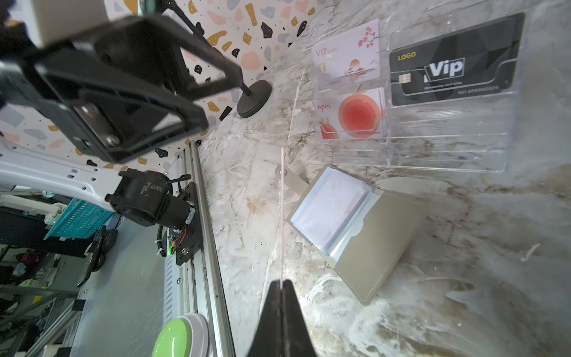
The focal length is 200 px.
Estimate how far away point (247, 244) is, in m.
0.333
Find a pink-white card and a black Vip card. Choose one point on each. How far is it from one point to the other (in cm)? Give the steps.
Pink-white card: at (346, 55), depth ≈ 25.2 cm
Black Vip card: at (459, 65), depth ≈ 18.4 cm
Gap across the image ≈ 9.5 cm
Depth gap = 25.2 - 18.4 = 6.8 cm
Total distance = √(gap across the image² + depth gap²) = √(9.5² + 6.8²) = 11.7 cm
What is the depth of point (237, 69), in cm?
16.2
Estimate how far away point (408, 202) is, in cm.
19.7
